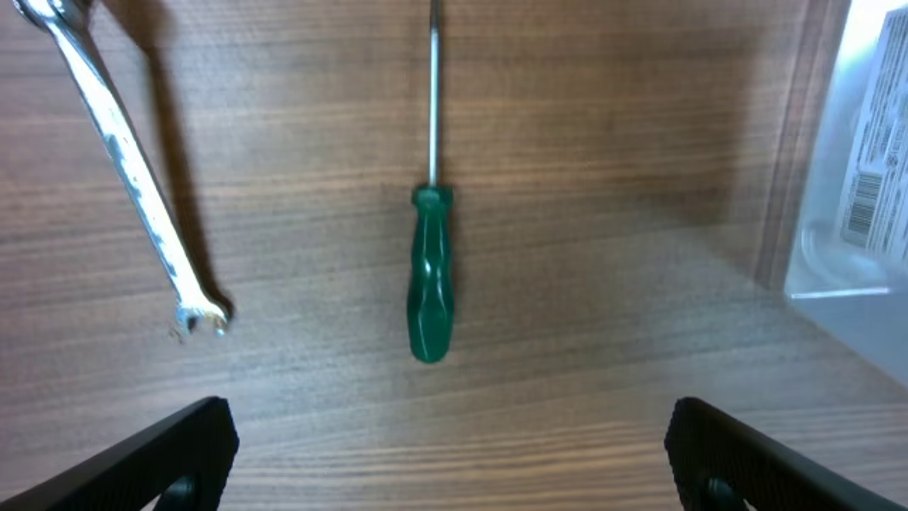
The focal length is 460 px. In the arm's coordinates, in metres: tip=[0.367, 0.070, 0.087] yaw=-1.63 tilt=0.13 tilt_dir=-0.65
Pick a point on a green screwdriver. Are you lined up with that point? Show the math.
Green screwdriver: pixel (430, 291)
Going straight down, the gripper lands at: (436, 271)
Offset right in the picture: about -0.003 m
Offset up in the picture: about -0.007 m
Picture right, in the arm's axes = (cos(yaw), sin(yaw)) = (cos(-1.63), sin(-1.63)) = (-0.059, -0.998)
Picture up, in the arm's axes = (-sin(yaw), cos(yaw)) = (0.998, -0.059)
Move = offset right * picture right + offset up * picture up = -0.003 * (-0.059, -0.998) + (-0.007) * (0.998, -0.059) = (-0.007, 0.003) m
New position = tip + move = (0.367, 0.070) + (-0.007, 0.003) = (0.360, 0.073) m
Distance to move = sqrt((-0.007)^2 + 0.003^2) = 0.008 m
Lined up (within 0.02 m)? 0.008 < 0.02, so yes
